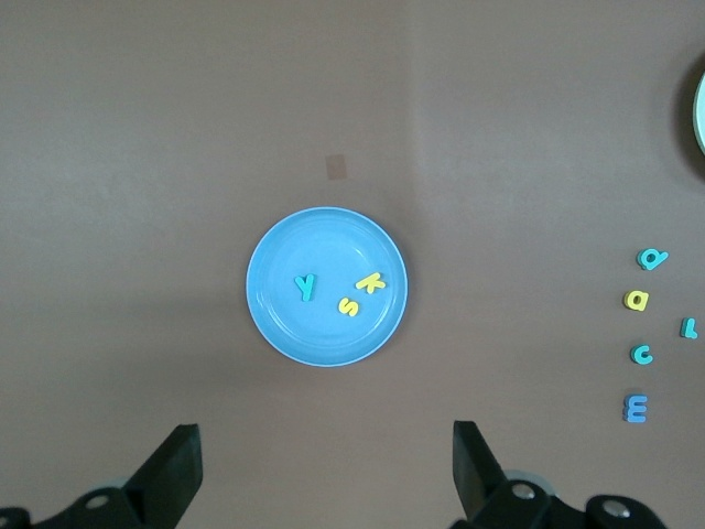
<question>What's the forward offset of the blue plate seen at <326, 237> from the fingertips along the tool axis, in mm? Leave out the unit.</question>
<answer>376</answer>
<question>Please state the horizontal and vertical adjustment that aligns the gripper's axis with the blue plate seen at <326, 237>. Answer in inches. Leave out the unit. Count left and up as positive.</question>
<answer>(1.1, 2.7)</answer>
